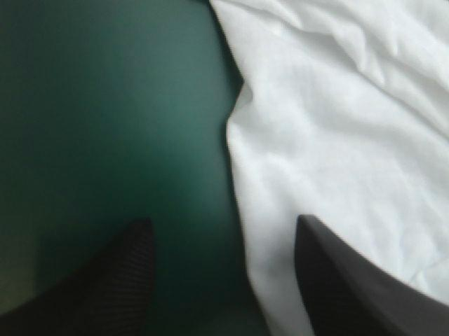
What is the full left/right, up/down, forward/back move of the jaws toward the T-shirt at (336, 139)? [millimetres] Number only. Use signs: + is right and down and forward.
[46, -26, 34]
